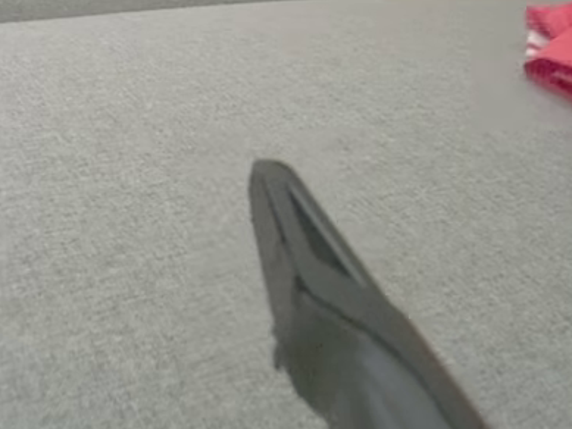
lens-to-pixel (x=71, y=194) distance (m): 0.22
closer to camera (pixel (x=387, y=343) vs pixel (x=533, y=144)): pixel (x=387, y=343)
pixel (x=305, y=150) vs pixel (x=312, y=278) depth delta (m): 0.19
